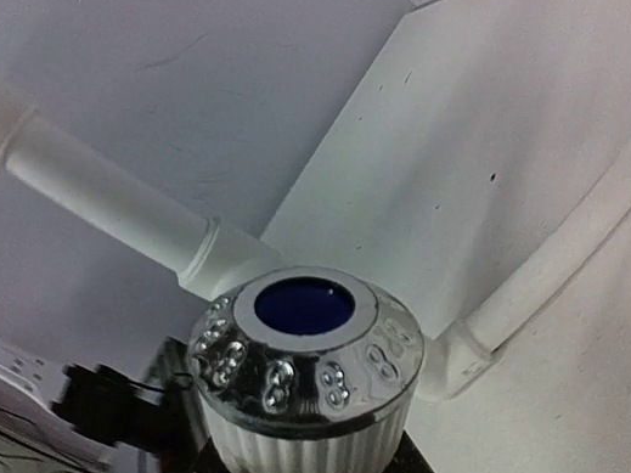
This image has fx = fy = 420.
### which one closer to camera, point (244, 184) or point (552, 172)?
point (552, 172)

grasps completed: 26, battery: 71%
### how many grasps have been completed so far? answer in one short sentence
26 grasps have been completed so far.

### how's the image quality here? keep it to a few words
a bit soft and grainy

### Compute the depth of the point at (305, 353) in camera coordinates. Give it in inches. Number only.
2.4

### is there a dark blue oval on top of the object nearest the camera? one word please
yes

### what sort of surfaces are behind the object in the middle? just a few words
plain, scuffed pale walls

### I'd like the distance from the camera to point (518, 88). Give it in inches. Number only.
13.1

